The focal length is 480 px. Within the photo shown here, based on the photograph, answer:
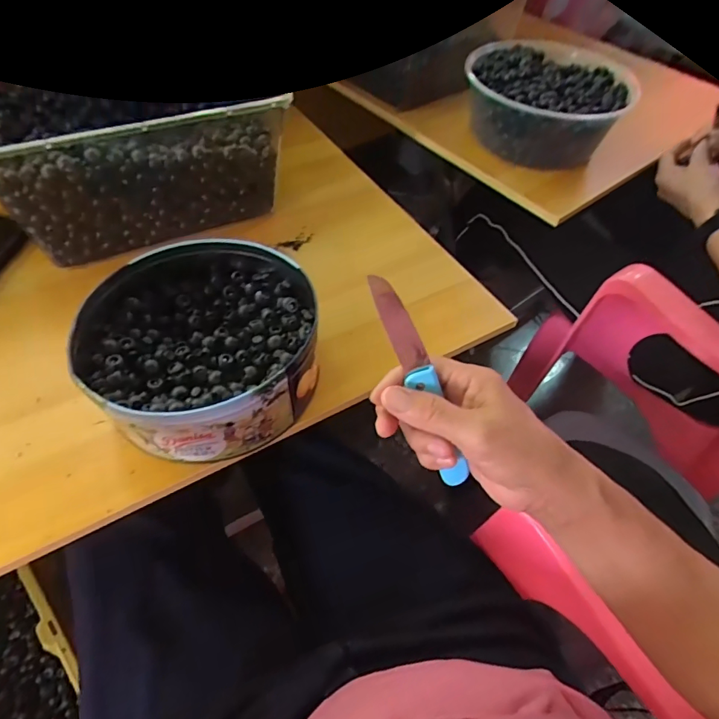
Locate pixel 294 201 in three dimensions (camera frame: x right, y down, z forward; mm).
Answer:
(-81, -198, 595)

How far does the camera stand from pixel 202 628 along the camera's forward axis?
15.67 inches

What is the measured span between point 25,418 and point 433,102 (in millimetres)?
707

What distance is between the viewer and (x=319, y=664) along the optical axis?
386 millimetres

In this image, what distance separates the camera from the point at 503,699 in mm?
322

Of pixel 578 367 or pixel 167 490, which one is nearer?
pixel 167 490

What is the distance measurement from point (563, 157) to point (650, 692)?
63.3 centimetres

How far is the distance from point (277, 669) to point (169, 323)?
0.31 m

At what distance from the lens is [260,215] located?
582mm

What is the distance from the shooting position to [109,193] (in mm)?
463

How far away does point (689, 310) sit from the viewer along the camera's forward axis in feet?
1.94

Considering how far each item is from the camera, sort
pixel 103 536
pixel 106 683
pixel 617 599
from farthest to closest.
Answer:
pixel 103 536
pixel 106 683
pixel 617 599

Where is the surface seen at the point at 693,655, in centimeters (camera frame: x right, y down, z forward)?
(20.4, 18.0, 29.0)

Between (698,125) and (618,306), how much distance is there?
32.5cm

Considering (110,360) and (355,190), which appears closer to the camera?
(110,360)

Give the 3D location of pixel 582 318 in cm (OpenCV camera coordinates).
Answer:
(33.3, -6.1, 71.0)

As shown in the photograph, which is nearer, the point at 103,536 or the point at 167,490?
the point at 167,490

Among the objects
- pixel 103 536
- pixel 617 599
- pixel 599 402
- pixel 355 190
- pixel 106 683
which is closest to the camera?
pixel 617 599

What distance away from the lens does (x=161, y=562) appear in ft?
1.40

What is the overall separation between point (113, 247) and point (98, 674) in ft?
1.32

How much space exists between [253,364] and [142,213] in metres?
0.23

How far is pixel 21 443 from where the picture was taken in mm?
389

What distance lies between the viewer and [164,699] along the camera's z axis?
1.219 feet
